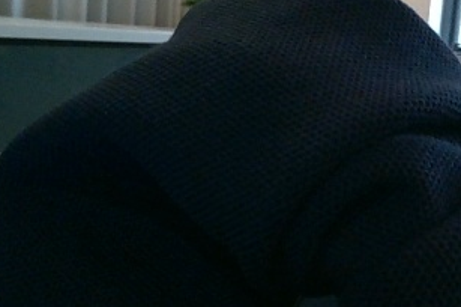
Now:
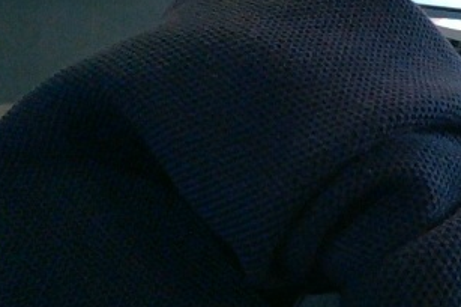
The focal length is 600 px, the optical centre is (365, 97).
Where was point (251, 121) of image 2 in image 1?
moved
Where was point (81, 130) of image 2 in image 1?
on the gripper
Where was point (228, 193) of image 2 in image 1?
on the gripper
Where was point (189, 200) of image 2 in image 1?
on the gripper
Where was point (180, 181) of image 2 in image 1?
on the gripper
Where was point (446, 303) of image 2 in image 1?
on the gripper
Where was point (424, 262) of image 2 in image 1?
on the gripper
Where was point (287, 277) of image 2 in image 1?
on the gripper
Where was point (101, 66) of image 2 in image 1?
on the gripper
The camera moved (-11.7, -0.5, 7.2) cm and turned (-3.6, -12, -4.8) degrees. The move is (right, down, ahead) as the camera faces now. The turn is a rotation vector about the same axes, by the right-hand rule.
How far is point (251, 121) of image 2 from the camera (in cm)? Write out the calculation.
Match in image 1: it moved, so can't triangulate
Depth by eye ≈ 8.1 cm
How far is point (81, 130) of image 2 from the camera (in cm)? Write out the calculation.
Match in image 1: it moves with the camera, so can't triangulate
Depth by eye ≈ 8.6 cm
